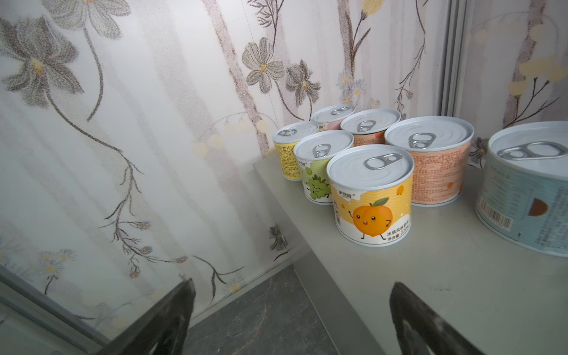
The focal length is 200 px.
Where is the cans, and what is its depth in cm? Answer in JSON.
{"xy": [372, 190], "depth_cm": 15.5}
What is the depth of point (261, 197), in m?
0.556
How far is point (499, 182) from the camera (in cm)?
14.9
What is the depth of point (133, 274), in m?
0.475
